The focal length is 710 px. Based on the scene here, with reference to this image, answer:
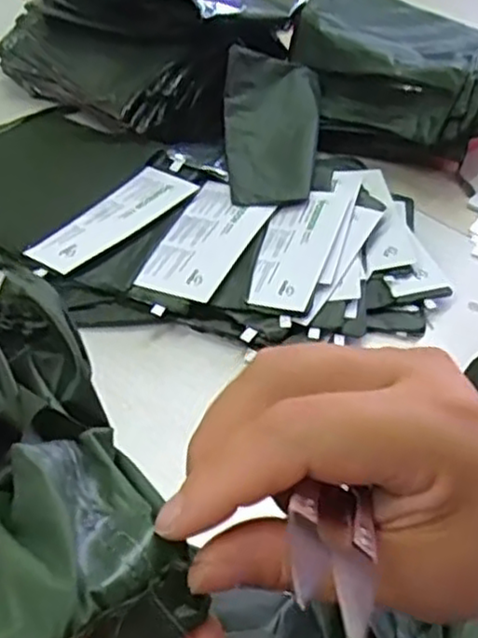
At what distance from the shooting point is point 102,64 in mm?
979

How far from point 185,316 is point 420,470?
0.548 m

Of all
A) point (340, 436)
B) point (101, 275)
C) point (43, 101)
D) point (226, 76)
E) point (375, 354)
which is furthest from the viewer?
point (43, 101)

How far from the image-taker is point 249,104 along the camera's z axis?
0.923 metres

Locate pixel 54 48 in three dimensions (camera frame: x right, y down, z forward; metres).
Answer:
(-0.259, -0.380, 1.003)

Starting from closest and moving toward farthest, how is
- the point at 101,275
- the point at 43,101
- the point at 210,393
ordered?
the point at 210,393
the point at 101,275
the point at 43,101

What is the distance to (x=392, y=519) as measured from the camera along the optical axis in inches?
7.02

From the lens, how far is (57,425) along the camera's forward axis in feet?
0.677

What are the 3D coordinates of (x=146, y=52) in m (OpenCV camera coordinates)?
(-0.123, -0.356, 0.952)

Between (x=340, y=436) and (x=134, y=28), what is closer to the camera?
(x=340, y=436)

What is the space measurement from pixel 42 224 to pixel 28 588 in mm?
684

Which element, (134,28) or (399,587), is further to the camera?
(134,28)

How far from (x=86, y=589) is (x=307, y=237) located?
2.190ft

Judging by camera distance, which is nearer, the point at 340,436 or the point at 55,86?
the point at 340,436

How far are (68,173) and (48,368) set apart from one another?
700 millimetres

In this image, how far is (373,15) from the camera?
1.056m

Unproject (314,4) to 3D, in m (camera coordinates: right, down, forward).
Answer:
(0.115, -0.480, 1.082)

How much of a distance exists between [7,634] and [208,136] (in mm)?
916

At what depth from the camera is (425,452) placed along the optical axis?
0.167 m

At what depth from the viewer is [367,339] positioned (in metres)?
0.736

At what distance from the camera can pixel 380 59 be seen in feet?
3.124

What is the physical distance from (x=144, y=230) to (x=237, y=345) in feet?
0.617

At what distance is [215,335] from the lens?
0.706 metres
